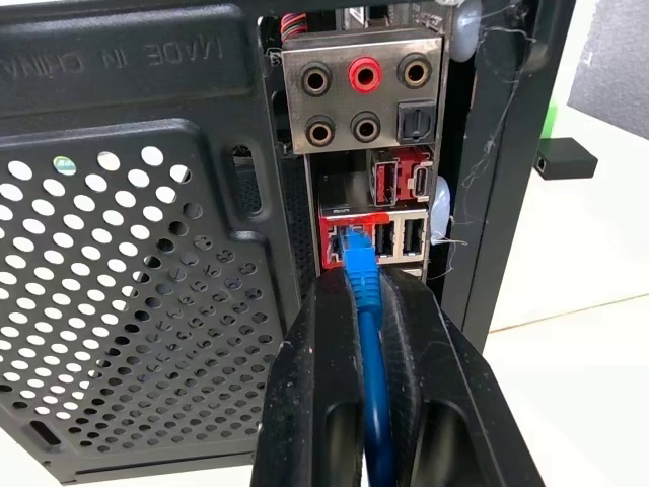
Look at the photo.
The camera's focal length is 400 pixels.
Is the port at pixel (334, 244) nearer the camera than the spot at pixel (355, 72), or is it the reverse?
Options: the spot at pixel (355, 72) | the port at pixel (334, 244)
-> the spot at pixel (355, 72)
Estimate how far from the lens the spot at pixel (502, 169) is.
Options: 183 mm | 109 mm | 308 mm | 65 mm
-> 109 mm
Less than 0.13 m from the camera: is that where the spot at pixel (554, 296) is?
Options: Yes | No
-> No
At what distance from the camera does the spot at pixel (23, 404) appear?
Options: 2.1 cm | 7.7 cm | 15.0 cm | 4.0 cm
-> 15.0 cm
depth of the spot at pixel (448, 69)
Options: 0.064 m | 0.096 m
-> 0.096 m
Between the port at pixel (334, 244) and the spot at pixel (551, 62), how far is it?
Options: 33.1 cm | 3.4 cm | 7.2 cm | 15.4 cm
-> 7.2 cm
